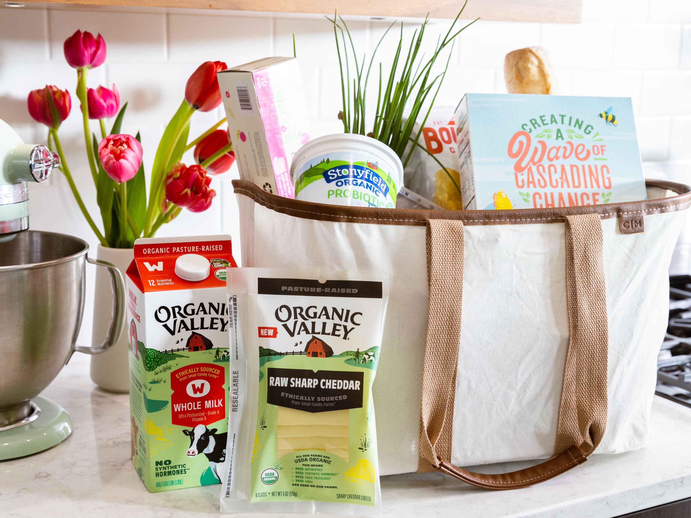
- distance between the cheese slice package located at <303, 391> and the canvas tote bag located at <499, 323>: 20.2 cm
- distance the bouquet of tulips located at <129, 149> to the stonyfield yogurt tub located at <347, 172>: 31.0 cm
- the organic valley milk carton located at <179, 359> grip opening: 9.7 cm
